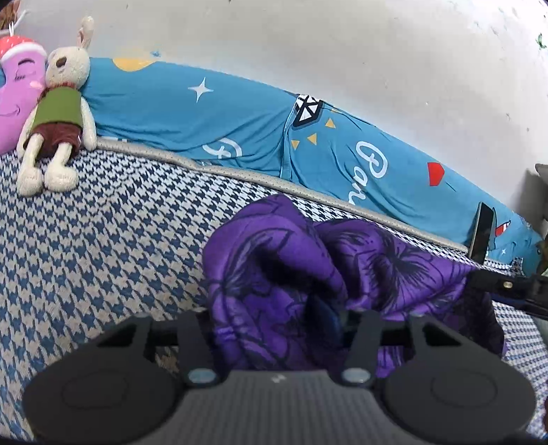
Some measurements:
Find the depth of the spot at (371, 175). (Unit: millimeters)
499 millimeters
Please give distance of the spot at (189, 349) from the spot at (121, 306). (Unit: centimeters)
17.7 centimeters
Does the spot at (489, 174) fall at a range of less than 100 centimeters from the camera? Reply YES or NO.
YES
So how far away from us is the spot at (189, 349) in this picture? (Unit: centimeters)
7.0 centimeters
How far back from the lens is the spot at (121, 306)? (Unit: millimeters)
201 millimeters
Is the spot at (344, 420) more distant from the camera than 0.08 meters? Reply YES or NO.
NO
